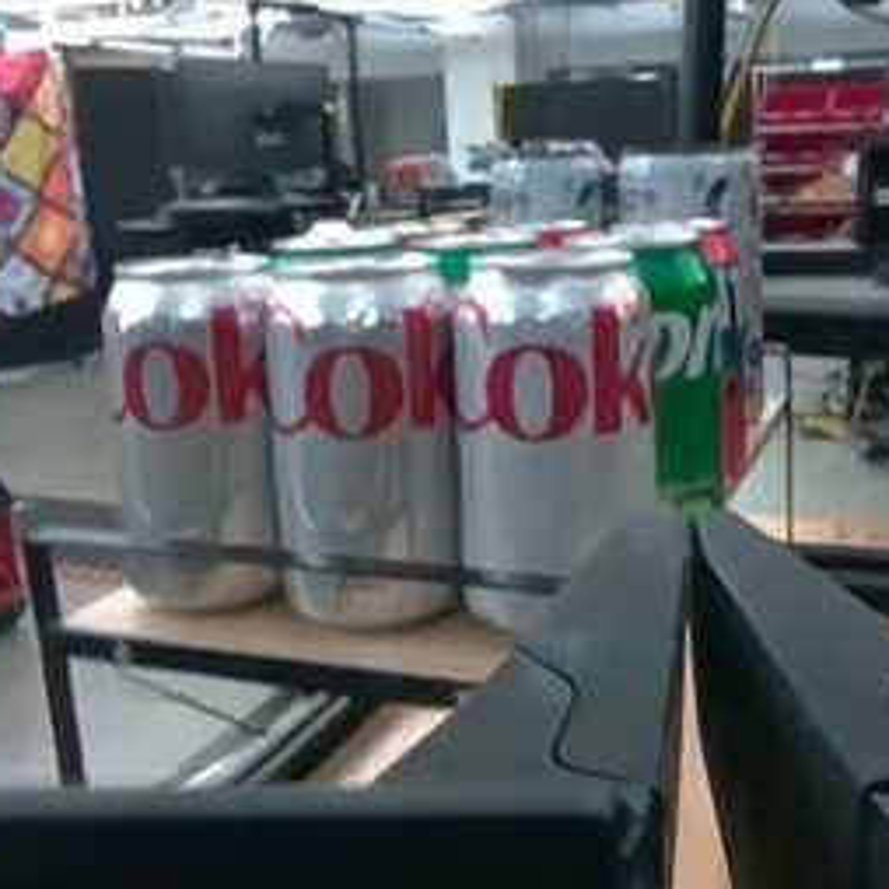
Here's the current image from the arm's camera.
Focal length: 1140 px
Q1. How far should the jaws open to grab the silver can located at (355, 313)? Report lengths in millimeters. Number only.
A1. 59

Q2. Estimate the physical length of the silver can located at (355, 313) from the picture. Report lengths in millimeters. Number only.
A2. 120

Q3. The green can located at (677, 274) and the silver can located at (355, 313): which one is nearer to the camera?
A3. silver can

